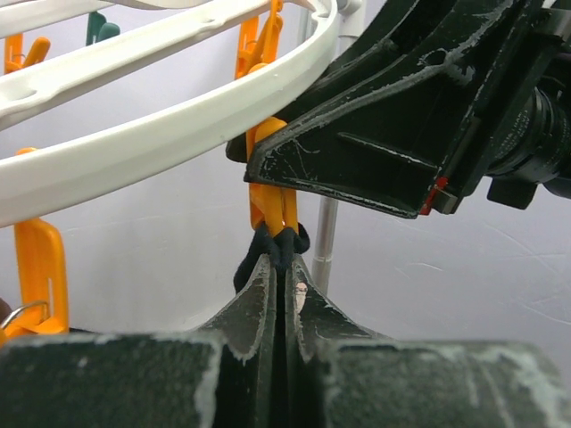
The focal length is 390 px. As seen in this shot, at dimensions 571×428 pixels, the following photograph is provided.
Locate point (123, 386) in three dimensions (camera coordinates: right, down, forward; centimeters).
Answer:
(-1.3, 1.4, 3.1)

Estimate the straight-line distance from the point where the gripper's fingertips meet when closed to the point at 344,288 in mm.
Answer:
784

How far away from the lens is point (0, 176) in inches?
3.66

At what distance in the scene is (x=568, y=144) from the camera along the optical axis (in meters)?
0.22

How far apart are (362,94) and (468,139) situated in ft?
0.18

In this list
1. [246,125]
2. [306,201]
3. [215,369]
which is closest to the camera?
[215,369]

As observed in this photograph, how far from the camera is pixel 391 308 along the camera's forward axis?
848mm

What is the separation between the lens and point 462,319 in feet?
2.52

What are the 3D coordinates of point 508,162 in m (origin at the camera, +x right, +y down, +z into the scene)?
(0.116, -0.027, 0.200)

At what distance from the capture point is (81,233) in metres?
0.56

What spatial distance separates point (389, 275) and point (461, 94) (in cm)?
73.0

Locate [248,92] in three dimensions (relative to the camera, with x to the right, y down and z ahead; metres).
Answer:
(-0.012, -0.041, 0.129)

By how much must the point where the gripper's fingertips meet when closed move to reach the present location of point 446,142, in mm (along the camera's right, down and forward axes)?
(67, -49, 9)

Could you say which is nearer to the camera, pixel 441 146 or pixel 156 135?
pixel 156 135

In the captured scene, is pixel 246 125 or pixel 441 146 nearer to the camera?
pixel 246 125

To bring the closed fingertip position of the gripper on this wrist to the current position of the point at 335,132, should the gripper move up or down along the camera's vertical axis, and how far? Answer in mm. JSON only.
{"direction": "up", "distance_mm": 50}

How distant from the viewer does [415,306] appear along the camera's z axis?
0.82 meters

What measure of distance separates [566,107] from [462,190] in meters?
0.12

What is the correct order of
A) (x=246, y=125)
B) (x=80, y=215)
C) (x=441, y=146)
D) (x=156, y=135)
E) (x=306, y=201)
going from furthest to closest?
(x=306, y=201) → (x=80, y=215) → (x=441, y=146) → (x=246, y=125) → (x=156, y=135)

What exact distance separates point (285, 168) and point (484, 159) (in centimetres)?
8.8

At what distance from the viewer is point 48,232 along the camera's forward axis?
0.11 meters

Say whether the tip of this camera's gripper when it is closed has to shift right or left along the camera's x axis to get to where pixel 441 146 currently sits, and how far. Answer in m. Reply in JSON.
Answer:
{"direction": "right", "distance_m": 0.066}

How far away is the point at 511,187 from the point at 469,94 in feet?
0.41

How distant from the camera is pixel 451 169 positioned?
0.555ft

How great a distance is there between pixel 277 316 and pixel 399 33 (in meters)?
0.14

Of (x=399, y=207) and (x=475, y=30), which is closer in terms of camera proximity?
(x=475, y=30)

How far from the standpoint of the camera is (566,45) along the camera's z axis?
144mm
